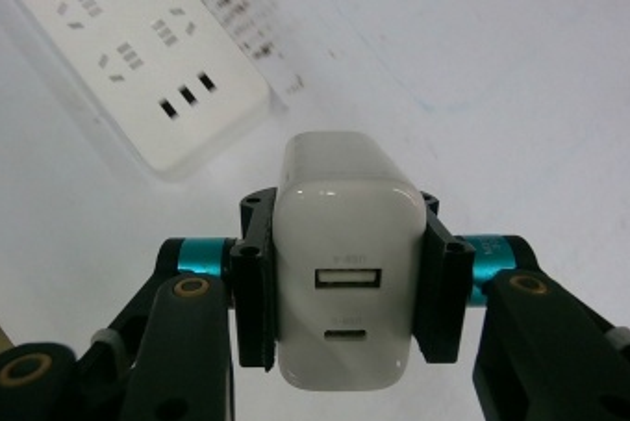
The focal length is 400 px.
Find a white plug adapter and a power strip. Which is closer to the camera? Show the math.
White plug adapter: pixel (349, 217), depth: about 8.3 cm
Power strip: pixel (175, 82), depth: about 23.9 cm
Comparison: 8.3 < 23.9
Closer: white plug adapter
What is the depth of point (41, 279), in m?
0.247
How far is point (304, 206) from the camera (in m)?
0.082
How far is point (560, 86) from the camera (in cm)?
28.9
